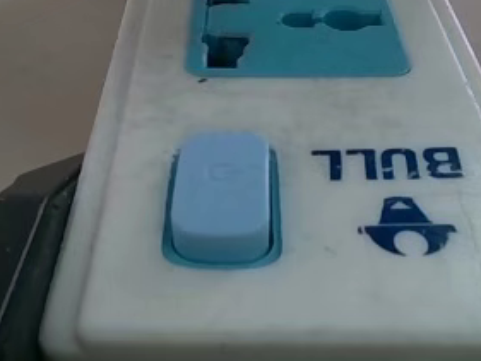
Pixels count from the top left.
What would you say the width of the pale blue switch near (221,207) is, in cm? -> ~1.1cm
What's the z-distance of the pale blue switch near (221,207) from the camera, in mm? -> ~72mm
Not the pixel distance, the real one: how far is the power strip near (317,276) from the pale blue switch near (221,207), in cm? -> ~1.2cm
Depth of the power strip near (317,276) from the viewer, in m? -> ~0.068m
